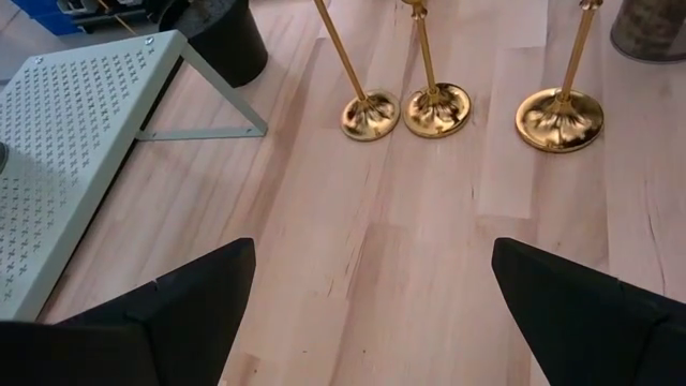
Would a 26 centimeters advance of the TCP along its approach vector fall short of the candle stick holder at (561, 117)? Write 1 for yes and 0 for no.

0

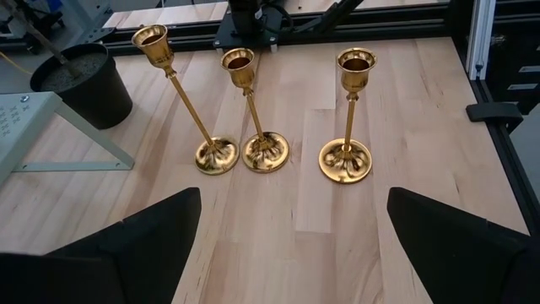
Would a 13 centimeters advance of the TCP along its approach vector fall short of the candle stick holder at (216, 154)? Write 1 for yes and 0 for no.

1

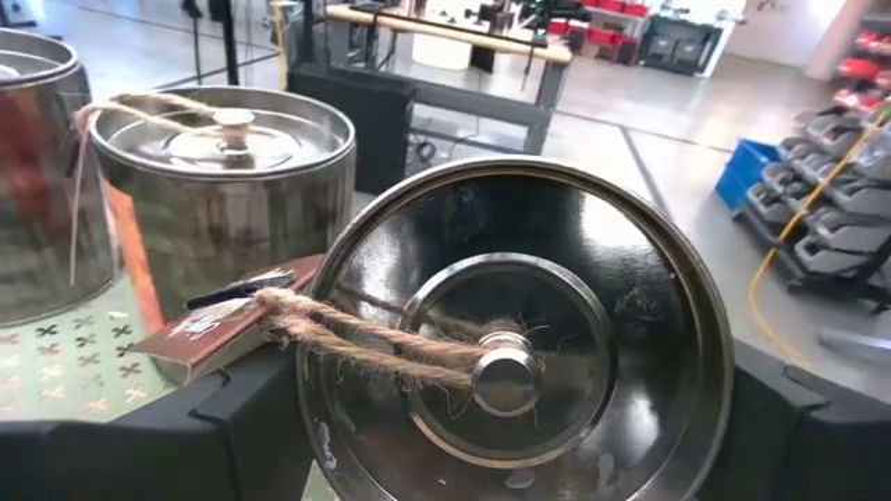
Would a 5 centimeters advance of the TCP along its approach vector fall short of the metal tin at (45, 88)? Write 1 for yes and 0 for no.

1

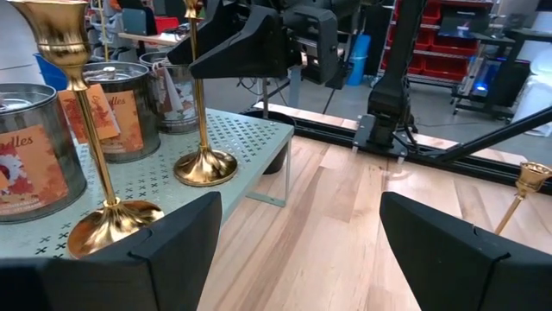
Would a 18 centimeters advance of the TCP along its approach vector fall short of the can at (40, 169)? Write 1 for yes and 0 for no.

0

